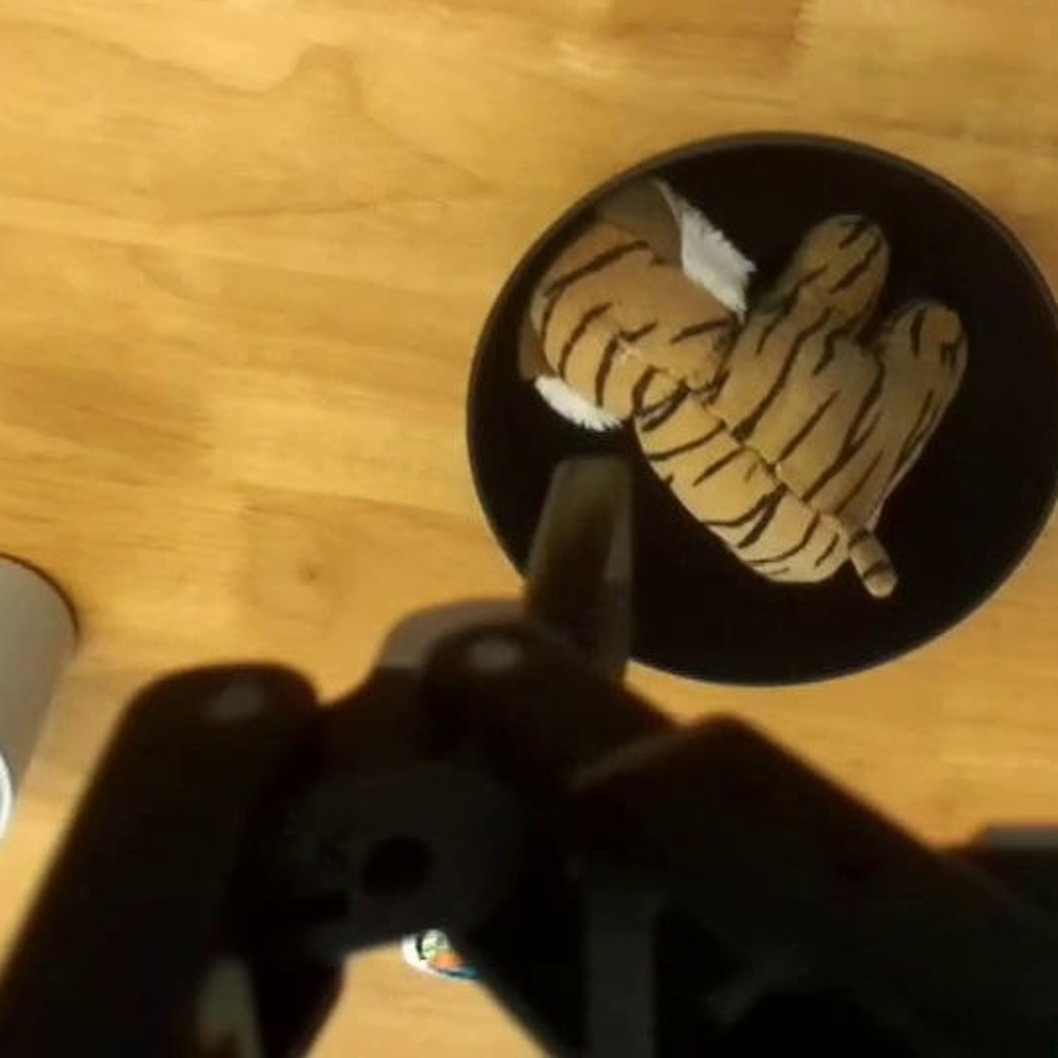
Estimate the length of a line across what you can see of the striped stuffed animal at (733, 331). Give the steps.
Real size: about 11.1 cm
Opposite edges: (592, 216), (906, 472)
Apparent size = sqrt((906 - 592)^2 + (472 - 216)^2) = 405 px
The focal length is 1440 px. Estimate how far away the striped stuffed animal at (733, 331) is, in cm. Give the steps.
Depth = focal length * real size / apparent size = 1440 * 11.1 / 405 = 39.5 cm
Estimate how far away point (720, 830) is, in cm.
8.8
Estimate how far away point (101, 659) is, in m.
0.505
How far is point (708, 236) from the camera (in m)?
0.404
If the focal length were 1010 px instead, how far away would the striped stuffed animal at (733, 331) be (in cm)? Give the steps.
Depth = focal length * real size / apparent size = 1010 * 11.1 / 405 = 27.7 cm
